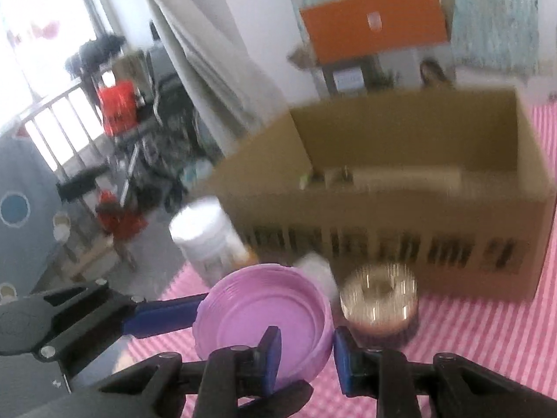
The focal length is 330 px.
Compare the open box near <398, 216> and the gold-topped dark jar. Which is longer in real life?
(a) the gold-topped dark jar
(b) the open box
b
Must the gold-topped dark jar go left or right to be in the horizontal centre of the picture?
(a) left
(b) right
a
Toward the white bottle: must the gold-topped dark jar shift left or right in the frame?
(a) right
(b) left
b
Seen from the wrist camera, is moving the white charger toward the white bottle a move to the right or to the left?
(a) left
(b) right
a
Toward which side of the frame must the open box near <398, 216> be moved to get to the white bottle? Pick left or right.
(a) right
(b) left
b
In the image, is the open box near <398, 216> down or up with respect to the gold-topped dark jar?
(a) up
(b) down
a
